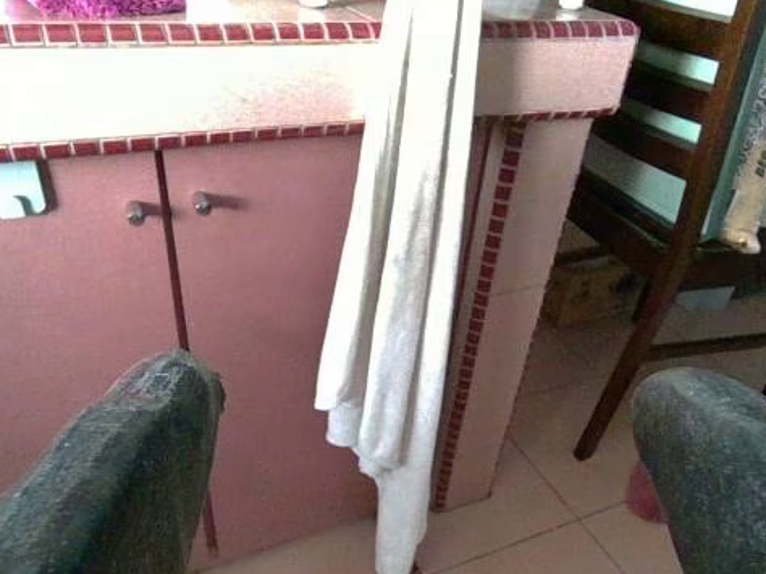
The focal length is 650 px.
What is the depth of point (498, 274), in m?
0.781
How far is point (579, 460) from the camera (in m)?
1.176
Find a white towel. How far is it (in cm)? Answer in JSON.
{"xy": [399, 274], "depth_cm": 61.7}
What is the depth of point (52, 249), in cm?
57.4
